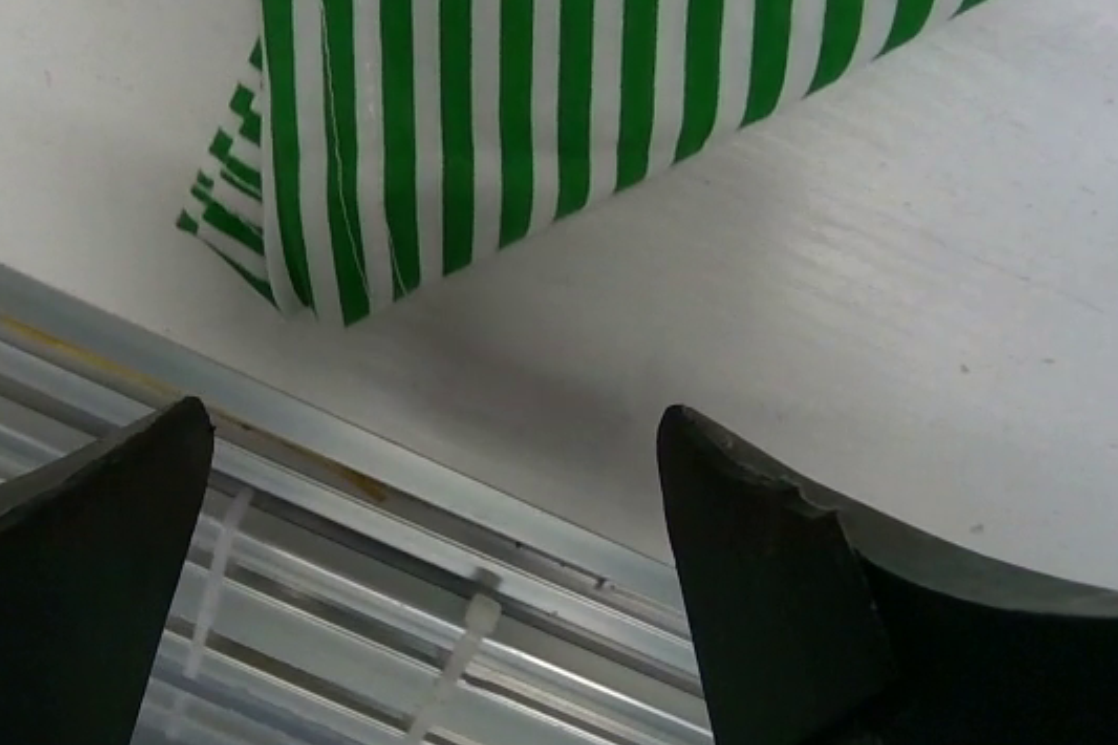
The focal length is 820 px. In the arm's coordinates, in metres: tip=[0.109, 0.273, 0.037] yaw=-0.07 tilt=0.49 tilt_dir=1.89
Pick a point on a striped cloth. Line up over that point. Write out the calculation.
Striped cloth: pixel (519, 13)
Going straight down, the gripper lands at: (460, 366)
Gap right in the picture ~ 0.011 m
Gap up in the picture ~ 0.069 m
Picture right, in the arm's axes = (cos(yaw), sin(yaw)) = (cos(-0.07), sin(-0.07)) = (0.998, -0.070)
Picture up, in the arm's axes = (-sin(yaw), cos(yaw)) = (0.070, 0.998)
Move = gap right * picture right + gap up * picture up = 0.011 * (0.998, -0.070) + 0.069 * (0.070, 0.998) = (0.016, 0.068) m
Goal = tip + move = (0.109, 0.273) + (0.016, 0.068) = (0.125, 0.341) m
Distance to move = sqrt(0.016**2 + 0.068**2) = 0.070 m
Already lined up (within 0.02 m)? 0.070 >= 0.02, so no
